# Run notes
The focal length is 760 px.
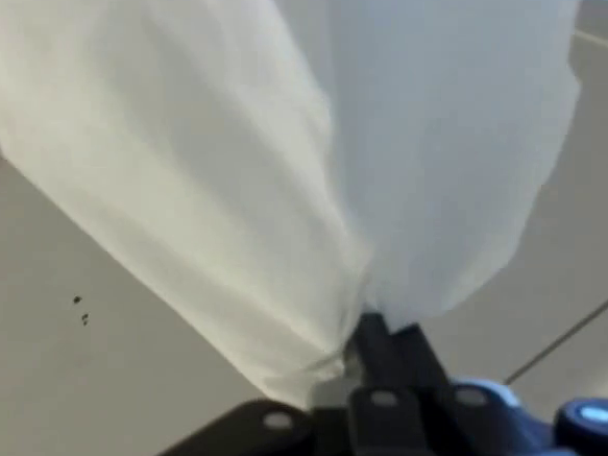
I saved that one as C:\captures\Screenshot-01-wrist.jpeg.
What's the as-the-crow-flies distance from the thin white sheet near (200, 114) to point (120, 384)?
13.4 cm
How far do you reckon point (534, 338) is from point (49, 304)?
19.0 cm
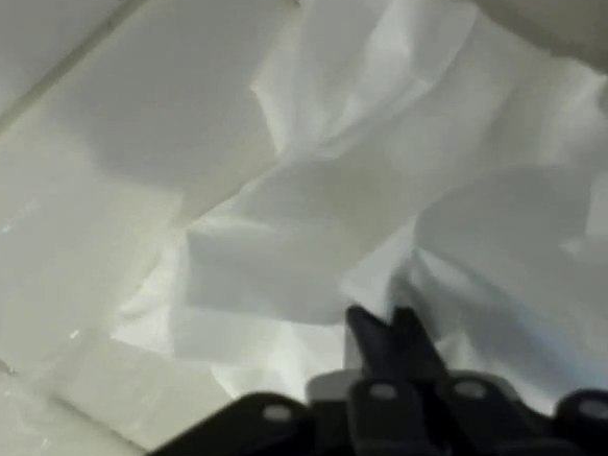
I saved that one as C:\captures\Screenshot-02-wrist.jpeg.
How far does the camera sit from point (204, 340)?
18.1 cm
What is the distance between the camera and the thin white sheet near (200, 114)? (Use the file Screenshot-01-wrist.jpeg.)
16.6 cm
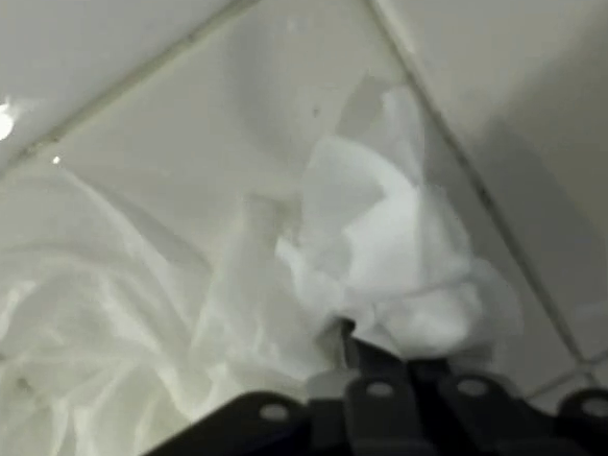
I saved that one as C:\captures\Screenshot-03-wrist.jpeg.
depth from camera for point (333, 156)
16.1 cm
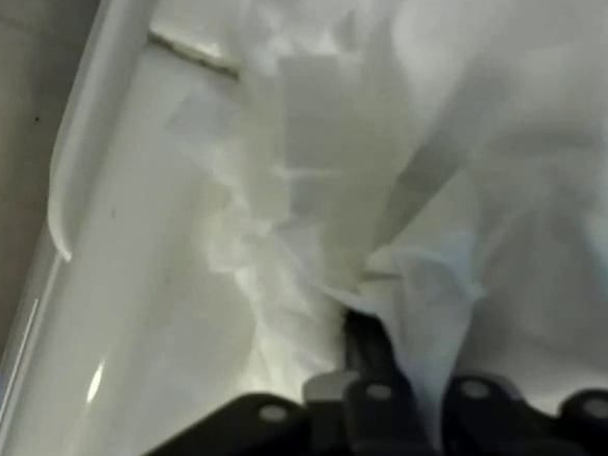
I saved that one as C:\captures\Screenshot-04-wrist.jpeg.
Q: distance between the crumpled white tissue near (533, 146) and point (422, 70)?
2.6 cm
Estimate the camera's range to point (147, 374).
16.2 cm
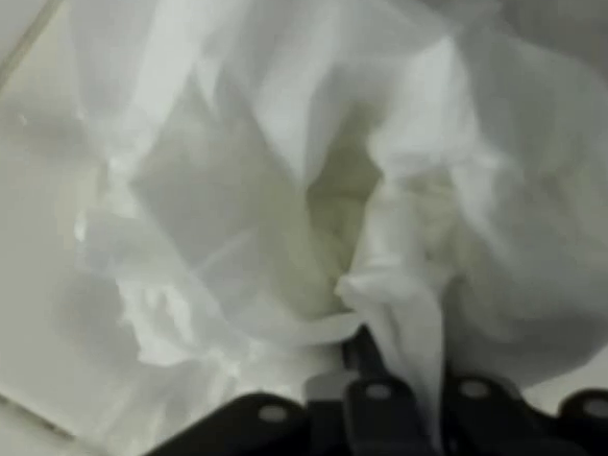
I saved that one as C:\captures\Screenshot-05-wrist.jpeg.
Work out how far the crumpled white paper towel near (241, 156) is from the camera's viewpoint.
14.3 cm
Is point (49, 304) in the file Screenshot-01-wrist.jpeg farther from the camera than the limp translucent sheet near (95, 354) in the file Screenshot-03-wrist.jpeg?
yep
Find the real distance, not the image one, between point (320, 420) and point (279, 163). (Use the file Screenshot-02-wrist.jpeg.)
7.0 cm
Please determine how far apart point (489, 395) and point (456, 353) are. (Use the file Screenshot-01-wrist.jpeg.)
9.4 cm
